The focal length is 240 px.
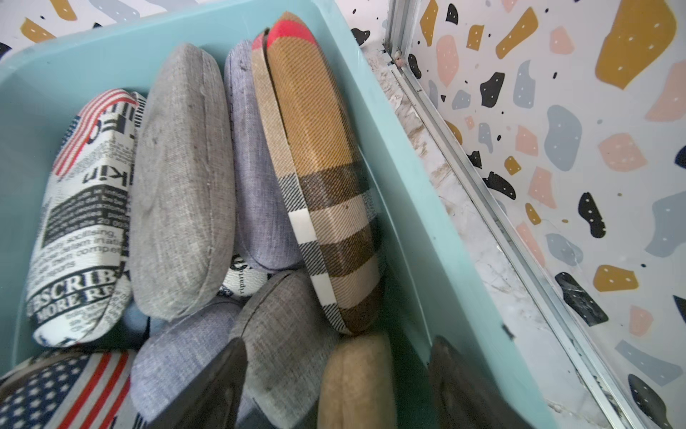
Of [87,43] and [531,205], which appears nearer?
[87,43]

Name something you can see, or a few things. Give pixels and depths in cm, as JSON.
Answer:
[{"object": "tan case", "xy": [357, 379], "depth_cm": 10.5}]

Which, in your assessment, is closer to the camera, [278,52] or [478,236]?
[278,52]

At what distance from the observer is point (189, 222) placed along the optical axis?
100 millimetres

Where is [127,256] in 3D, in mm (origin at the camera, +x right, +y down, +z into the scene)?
(-106, 20, 121)

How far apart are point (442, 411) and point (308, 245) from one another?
0.253ft

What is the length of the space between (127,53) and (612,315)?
48.5cm

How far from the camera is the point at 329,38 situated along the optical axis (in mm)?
155

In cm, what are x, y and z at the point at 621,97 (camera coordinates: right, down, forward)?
(22.8, -8.7, 19.3)

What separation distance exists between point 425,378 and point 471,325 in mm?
86

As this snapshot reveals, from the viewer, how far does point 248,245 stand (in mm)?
130

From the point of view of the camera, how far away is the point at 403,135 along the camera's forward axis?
12.1cm

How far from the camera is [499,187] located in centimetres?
33.9

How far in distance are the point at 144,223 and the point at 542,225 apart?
38.4 centimetres

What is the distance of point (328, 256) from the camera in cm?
11.1

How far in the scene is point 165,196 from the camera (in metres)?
0.10

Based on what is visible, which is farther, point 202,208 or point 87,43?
point 87,43

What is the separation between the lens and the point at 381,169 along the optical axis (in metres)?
0.13
